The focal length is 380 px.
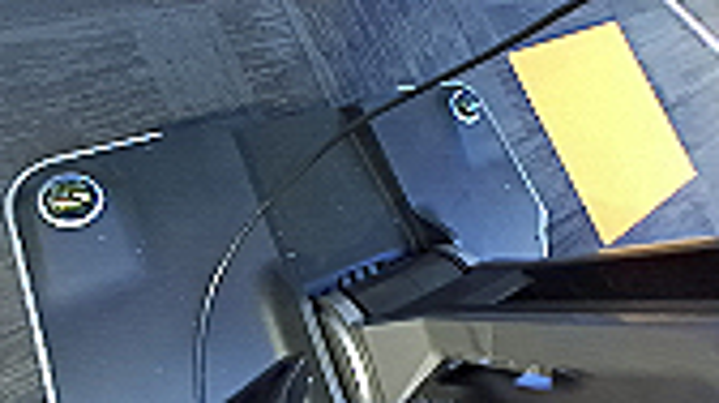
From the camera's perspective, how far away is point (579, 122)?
1.235m

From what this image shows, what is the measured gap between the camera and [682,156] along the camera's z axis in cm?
146.8

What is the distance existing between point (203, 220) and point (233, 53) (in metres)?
0.473

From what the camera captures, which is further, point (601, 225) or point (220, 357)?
point (601, 225)

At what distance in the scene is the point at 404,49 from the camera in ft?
3.125

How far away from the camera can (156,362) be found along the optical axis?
36.6 cm

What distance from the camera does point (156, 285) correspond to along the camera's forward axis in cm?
38.5

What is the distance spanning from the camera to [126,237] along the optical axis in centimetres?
38.8

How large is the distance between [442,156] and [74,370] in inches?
19.57

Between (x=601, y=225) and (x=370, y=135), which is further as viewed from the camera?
(x=601, y=225)

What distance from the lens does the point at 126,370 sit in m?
0.355

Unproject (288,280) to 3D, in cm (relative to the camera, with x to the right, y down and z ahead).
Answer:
(-7.3, 7.7, 43.0)

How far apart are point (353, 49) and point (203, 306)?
0.698m

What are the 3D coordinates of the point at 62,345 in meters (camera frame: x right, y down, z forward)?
(-0.264, 0.120, 0.344)

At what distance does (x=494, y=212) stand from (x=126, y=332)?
485 mm

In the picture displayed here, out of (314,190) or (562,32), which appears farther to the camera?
(562,32)

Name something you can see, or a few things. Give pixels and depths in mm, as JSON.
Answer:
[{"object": "yellow rectangle", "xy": [605, 122], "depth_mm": 1309}]

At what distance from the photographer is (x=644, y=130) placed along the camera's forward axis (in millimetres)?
1430
